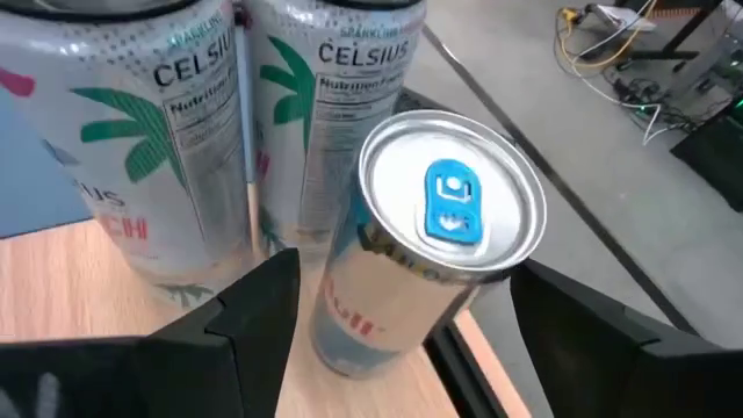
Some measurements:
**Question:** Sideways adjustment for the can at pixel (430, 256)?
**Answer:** right by 0.2 cm

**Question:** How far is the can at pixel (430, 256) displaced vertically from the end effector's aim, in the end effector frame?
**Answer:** up by 1.5 cm

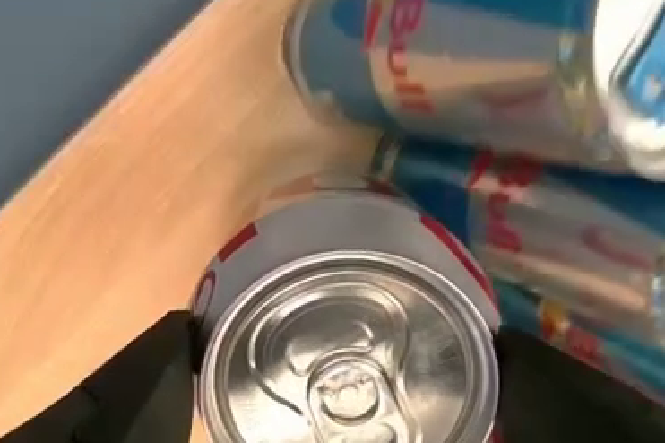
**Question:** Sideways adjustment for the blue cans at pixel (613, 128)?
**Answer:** right by 4.6 cm

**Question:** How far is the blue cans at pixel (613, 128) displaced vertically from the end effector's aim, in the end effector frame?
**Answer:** up by 4.1 cm

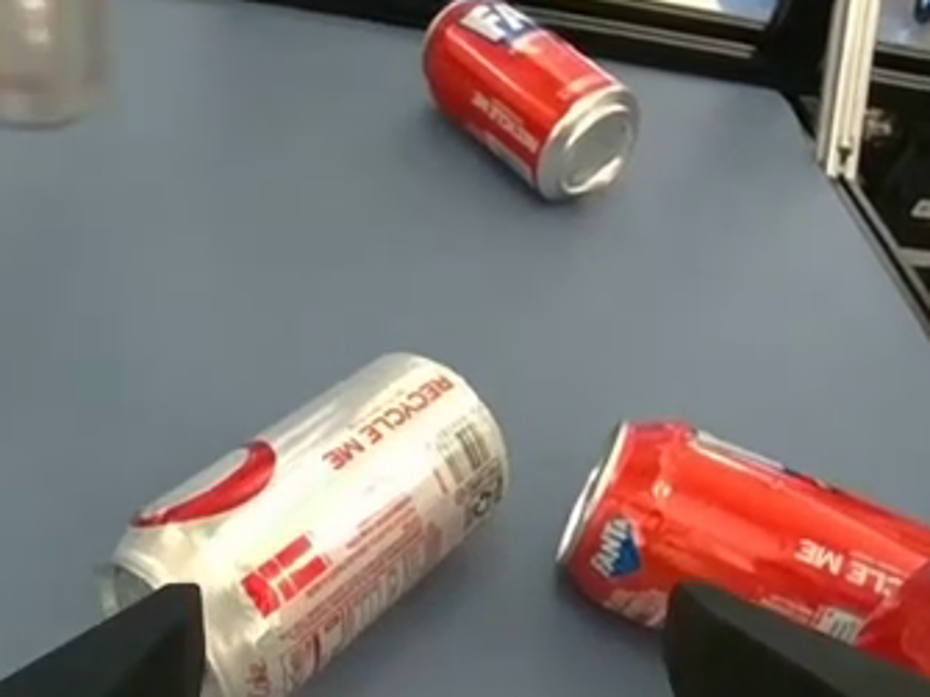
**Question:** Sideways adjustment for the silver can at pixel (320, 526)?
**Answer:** left by 1.9 cm

